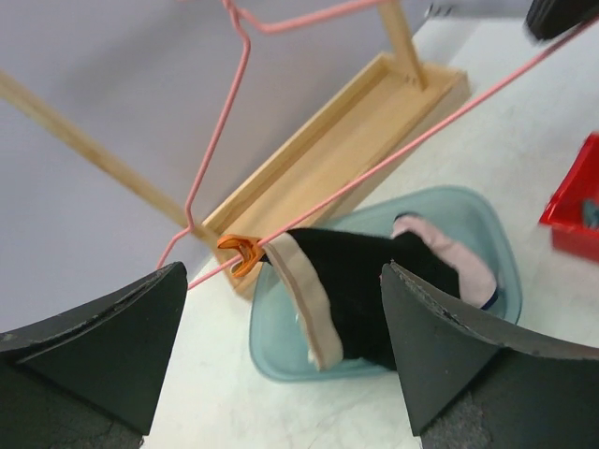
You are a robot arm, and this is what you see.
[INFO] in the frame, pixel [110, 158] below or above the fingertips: above
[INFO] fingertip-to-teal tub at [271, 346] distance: 0.425 metres
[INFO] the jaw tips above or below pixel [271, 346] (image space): above
